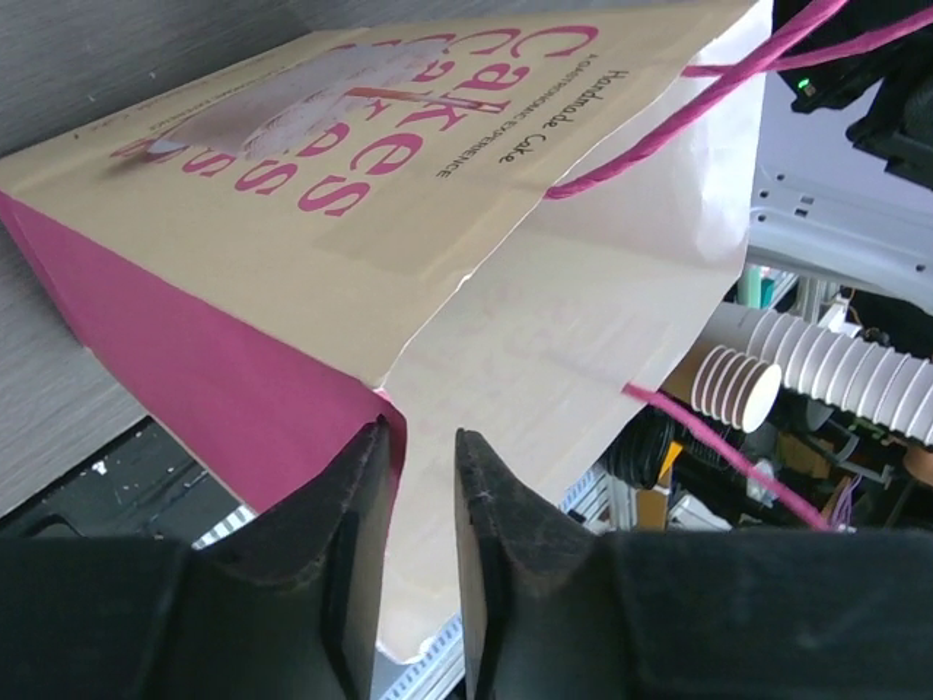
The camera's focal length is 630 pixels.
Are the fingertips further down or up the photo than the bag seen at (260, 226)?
down
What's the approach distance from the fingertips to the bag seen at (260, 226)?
2.2 inches
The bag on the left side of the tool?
yes
